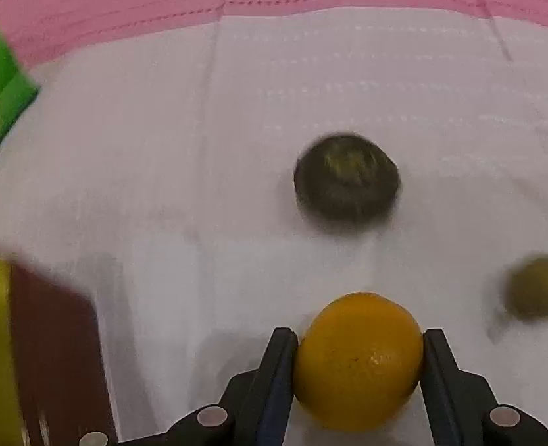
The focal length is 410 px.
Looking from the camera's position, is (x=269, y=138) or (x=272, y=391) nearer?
(x=272, y=391)

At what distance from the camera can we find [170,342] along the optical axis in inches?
5.55

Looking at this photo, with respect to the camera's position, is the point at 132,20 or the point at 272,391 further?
the point at 132,20

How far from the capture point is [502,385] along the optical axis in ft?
0.379

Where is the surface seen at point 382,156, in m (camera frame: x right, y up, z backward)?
(0.037, 0.023, -0.136)

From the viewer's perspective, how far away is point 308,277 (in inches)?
5.60

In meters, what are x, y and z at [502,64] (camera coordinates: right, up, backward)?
(0.112, 0.083, -0.170)

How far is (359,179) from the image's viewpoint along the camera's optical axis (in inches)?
5.25

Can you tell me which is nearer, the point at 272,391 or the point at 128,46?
the point at 272,391

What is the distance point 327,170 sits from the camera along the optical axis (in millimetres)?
136

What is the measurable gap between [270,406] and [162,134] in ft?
0.438

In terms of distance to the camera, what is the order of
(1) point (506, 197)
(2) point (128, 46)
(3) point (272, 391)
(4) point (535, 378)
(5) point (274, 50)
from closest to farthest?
(3) point (272, 391) < (4) point (535, 378) < (1) point (506, 197) < (5) point (274, 50) < (2) point (128, 46)

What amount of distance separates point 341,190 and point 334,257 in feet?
0.083

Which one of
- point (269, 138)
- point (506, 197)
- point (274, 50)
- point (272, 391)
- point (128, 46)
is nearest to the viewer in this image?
point (272, 391)

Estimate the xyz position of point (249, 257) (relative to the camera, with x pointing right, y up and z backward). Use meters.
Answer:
(-0.009, -0.012, -0.149)

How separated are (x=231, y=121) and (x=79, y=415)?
0.132 m

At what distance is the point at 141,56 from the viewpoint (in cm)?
20.5

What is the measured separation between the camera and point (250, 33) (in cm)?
19.7

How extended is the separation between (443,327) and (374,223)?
0.151ft

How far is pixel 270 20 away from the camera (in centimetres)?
20.0

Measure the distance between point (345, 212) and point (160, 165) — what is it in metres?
0.086

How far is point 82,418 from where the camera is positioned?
0.387ft

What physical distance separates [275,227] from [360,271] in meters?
0.035
